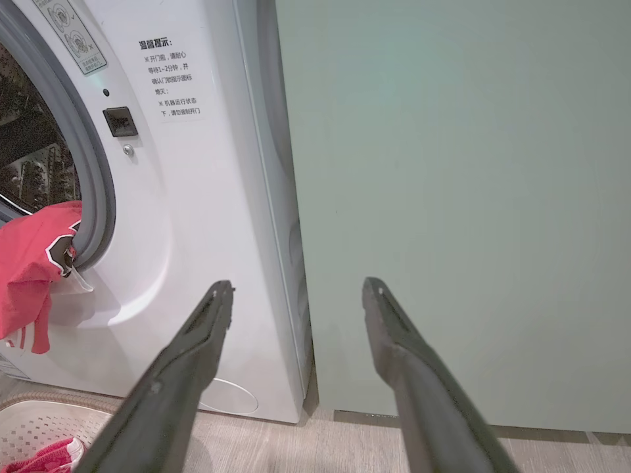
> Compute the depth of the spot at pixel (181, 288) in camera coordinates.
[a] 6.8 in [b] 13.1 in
b
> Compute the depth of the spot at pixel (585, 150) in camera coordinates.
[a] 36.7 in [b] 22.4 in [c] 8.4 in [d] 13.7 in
c
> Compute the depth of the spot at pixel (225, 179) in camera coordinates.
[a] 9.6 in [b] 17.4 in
a
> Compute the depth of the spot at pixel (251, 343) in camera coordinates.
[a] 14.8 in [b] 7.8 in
a
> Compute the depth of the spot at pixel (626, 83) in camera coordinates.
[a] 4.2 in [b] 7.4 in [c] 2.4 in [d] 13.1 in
b
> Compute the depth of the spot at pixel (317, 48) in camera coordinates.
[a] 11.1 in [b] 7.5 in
b
